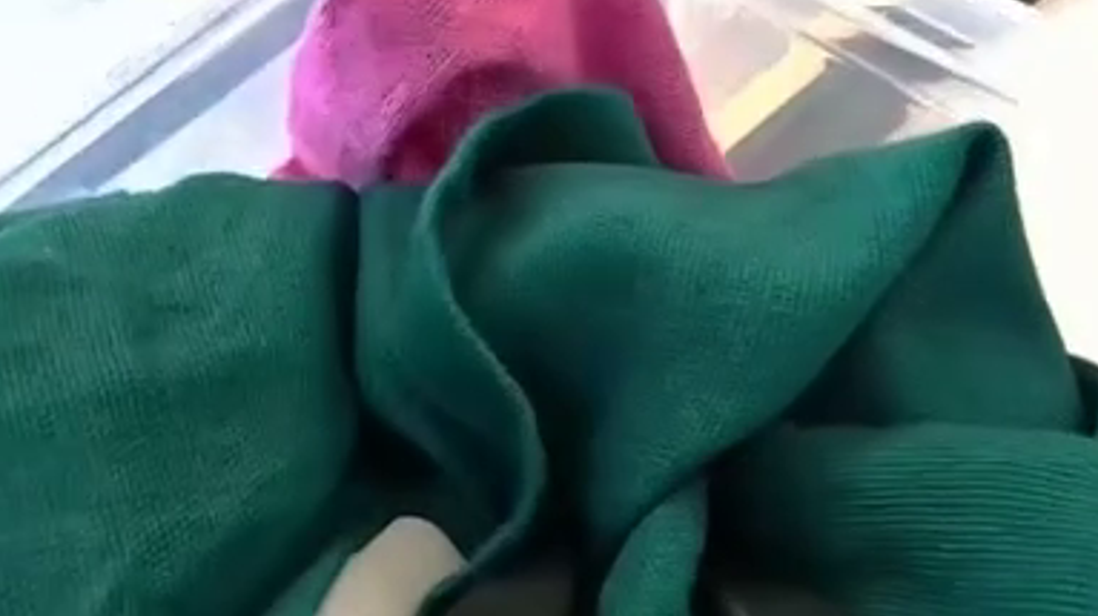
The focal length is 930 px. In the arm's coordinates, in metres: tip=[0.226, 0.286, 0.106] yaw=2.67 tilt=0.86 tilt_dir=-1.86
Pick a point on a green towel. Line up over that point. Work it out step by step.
Green towel: pixel (571, 462)
Spot straight below the gripper: (634, 574)
Offset right in the image ≈ -0.004 m
Offset up in the image ≈ 0.005 m
Image right, in the arm's axes = (cos(yaw), sin(yaw)) = (cos(2.67), sin(2.67)) = (-0.891, 0.454)
Image up, in the arm's axes = (-sin(yaw), cos(yaw)) = (-0.454, -0.891)
Move = offset right × image right + offset up × image up = -0.004 × (-0.891, 0.454) + 0.005 × (-0.454, -0.891) = (0.001, -0.006) m
New position = tip + move = (0.226, 0.286) + (0.001, -0.006) = (0.227, 0.280) m
Length of the move = √(0.001² + (-0.006)²) = 0.006 m
Lined up before the move (within 0.02 m)? 0.006 < 0.02, so yes
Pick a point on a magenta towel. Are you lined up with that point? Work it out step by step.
Magenta towel: pixel (483, 32)
Spot straight below the gripper: (634, 574)
Offset right in the image ≈ -0.010 m
Offset up in the image ≈ 0.055 m
Image right, in the arm's axes = (cos(yaw), sin(yaw)) = (cos(2.67), sin(2.67)) = (-0.891, 0.454)
Image up, in the arm's axes = (-sin(yaw), cos(yaw)) = (-0.454, -0.891)
Move = offset right × image right + offset up × image up = -0.010 × (-0.891, 0.454) + 0.055 × (-0.454, -0.891) = (-0.016, -0.054) m
New position = tip + move = (0.226, 0.286) + (-0.016, -0.054) = (0.210, 0.232) m
Length of the move = √((-0.016)² + (-0.054)²) = 0.056 m
Lined up (within 0.02 m)? 0.056 ≥ 0.02, so no
